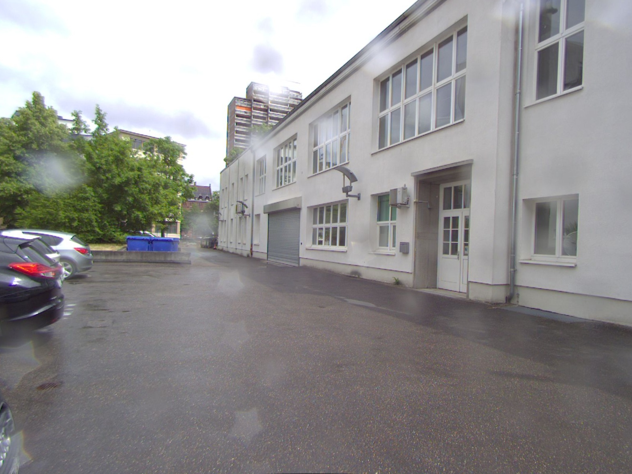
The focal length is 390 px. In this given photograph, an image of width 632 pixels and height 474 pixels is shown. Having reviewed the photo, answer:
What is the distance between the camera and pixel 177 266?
1754 cm

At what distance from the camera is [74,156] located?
80.5ft

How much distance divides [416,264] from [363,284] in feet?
5.79

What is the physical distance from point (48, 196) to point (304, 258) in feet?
52.1

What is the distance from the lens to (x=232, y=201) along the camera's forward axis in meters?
38.6

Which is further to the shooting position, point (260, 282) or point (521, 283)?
point (260, 282)

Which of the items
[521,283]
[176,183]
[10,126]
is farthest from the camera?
[176,183]

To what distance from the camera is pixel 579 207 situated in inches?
321

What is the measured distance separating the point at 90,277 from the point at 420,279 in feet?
34.6

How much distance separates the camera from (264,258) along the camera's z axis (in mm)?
26815

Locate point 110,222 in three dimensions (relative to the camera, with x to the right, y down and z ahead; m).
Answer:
(-13.61, -0.93, 25.72)

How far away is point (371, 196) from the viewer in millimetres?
14920

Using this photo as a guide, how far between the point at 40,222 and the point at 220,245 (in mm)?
21361

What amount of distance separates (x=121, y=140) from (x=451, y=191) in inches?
878

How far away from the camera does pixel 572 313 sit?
825 cm

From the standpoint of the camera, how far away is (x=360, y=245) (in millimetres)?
15372

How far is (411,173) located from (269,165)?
53.8 feet

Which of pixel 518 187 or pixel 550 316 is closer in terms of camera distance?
pixel 550 316

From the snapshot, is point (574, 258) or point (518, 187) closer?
point (574, 258)

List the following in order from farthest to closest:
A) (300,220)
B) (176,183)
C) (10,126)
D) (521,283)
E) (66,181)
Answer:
(176,183)
(10,126)
(66,181)
(300,220)
(521,283)

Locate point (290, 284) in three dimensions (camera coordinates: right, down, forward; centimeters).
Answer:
(-81, 144, 1230)

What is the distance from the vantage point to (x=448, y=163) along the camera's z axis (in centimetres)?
1079

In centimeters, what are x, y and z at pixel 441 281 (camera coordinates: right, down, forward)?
(395, 134, 1228)
